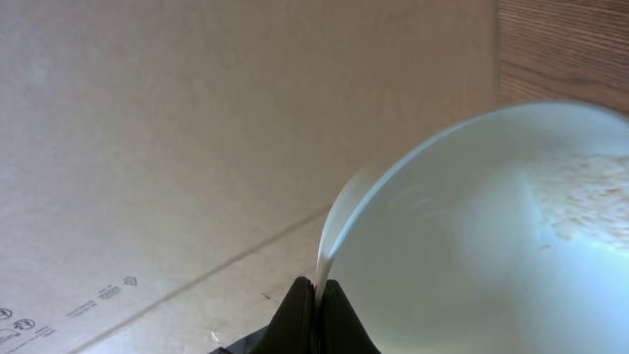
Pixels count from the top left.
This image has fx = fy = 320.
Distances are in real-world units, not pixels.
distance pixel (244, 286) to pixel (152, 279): 4 in
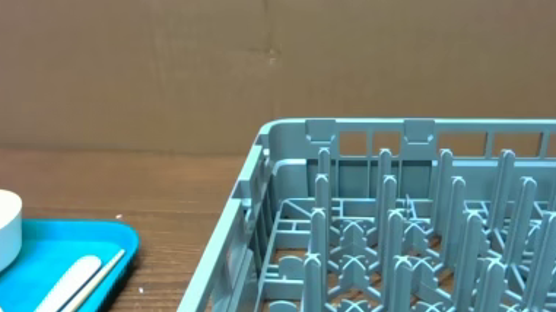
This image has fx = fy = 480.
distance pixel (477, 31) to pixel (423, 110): 4 in
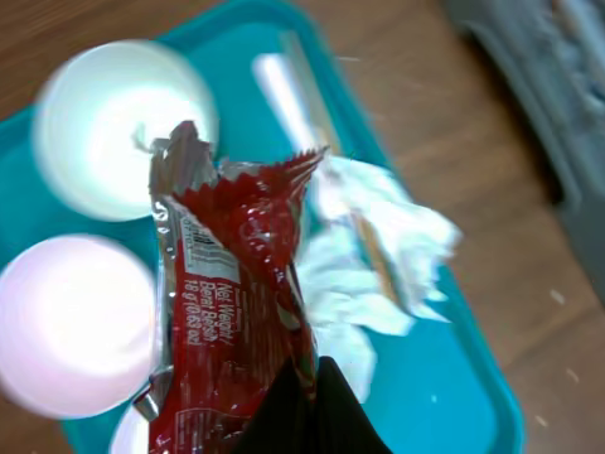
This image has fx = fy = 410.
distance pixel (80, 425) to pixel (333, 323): 8 in
